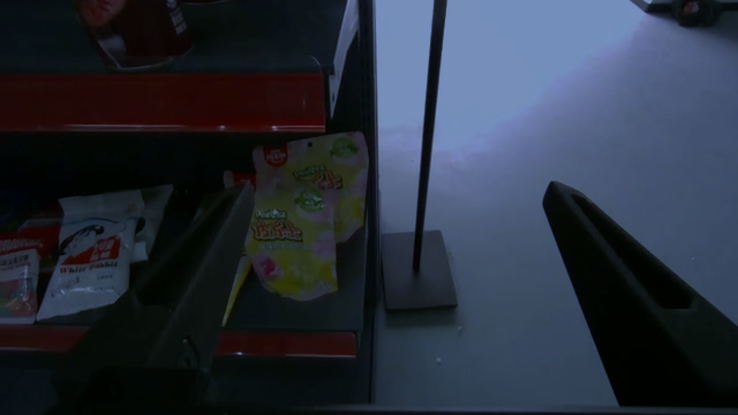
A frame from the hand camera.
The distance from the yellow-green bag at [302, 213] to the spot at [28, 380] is 35.2 inches.
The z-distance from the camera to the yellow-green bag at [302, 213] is 20.0 inches.
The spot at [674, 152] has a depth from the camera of 65.7 inches.
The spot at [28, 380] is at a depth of 35.0 inches.
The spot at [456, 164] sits 62.7 inches from the camera.
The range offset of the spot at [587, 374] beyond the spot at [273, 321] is 18.6 inches.
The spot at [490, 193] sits 58.6 inches from the camera.
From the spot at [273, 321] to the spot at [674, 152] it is 74.3 inches.
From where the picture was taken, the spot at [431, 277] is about 47.4 inches away.
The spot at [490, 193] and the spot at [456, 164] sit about 7.8 inches from each other.
